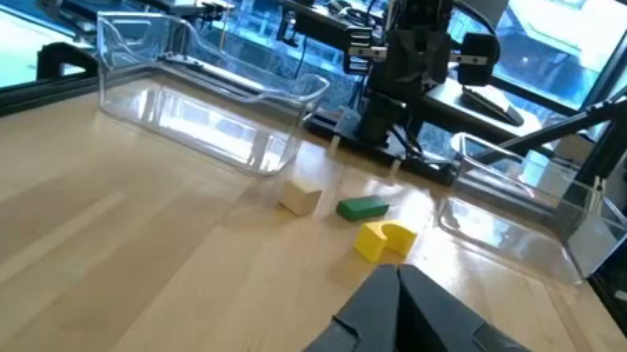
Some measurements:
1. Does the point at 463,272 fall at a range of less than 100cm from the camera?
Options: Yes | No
Yes
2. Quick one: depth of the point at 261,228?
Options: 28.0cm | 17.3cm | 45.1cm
45.1cm
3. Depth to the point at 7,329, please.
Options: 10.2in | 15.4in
10.2in
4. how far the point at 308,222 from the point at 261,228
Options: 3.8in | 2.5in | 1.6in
2.5in
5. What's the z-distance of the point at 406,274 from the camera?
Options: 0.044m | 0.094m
0.094m
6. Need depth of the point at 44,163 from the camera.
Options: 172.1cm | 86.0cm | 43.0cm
43.0cm
